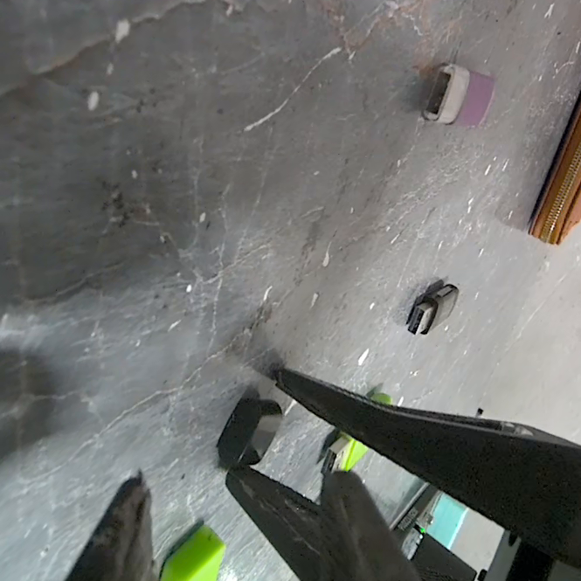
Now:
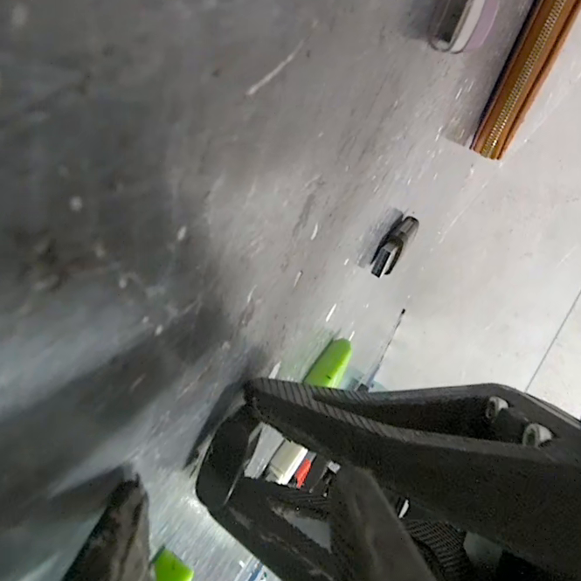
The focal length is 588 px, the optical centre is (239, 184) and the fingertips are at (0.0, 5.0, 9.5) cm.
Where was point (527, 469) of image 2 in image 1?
[494, 439]
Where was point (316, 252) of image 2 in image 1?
[331, 280]
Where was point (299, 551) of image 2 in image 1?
[288, 521]
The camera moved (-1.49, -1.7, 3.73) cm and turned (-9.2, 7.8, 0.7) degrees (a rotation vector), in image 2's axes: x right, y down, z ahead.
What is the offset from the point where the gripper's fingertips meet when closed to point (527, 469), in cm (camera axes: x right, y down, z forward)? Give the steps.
Same point in image 1: (494, 439)
Lens distortion: small
Corrected for the turn = (494, 439) rotated by (9.2, -7.8, -0.7) degrees = (395, 322)
Parallax in y = 322 − 469 = -147 px
Pixels from centre = 322 − 184 = 138 px
Depth = (focal length × move down − pixels from centre × move ahead) / parallax = (588 × (-1.7) − 138 × 3.73) / (-147) = (-999.6 − 514.74) / (-147) = -1514.34 / (-147) = 10.3 cm
Right of the camera ≈ 5.0 cm
Down from the camera ≈ 4.7 cm
From the fingertips = (right, down, depth) − fingertips = (5.0, 4.7, 10.3) − (0.0, 5.0, 9.5) = (5.0, -0.3, 0.8) cm
Is that point where the fingertips would close? no
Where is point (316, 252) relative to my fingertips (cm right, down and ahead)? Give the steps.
Same point in image 1: (331, 280)
Lens distortion: small
Corrected for the turn = (331, 280) rotated by (9.2, -7.8, -0.7) degrees = (250, 183)
Parallax in y = 183 − 252 = -69 px
Pixels from centre = 183 − 184 = -1 px
Depth = (focal length × move down − pixels from centre × move ahead) / parallax = (588 × (-1.7) − (-1) × 3.73) / (-69) = (-999.6 − (-3.73)) / (-69) = -995.87 / (-69) = 14.4 cm
Right of the camera ≈ 1.9 cm
Down from the camera ≈ 1.5 cm
From the fingertips = (right, down, depth) − fingertips = (1.9, 1.5, 14.4) − (0.0, 5.0, 9.5) = (1.9, -3.5, 4.9) cm
Is that point where the fingertips would close? no
